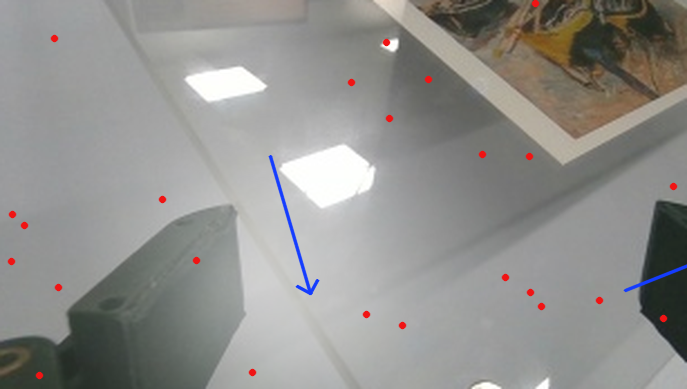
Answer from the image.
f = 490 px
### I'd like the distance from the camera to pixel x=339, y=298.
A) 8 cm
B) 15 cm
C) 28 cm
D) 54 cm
B) 15 cm

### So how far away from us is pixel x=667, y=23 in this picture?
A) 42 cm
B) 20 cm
B) 20 cm

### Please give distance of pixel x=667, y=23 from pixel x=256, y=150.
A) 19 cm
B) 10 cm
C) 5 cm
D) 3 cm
A) 19 cm

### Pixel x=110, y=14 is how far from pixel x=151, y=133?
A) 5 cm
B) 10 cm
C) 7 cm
A) 5 cm

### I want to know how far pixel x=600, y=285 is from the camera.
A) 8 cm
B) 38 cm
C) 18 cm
C) 18 cm

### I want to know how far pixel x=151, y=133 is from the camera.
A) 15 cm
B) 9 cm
A) 15 cm

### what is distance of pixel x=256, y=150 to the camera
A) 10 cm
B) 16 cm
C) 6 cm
B) 16 cm

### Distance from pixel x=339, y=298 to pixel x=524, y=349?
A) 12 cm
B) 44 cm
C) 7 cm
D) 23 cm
C) 7 cm

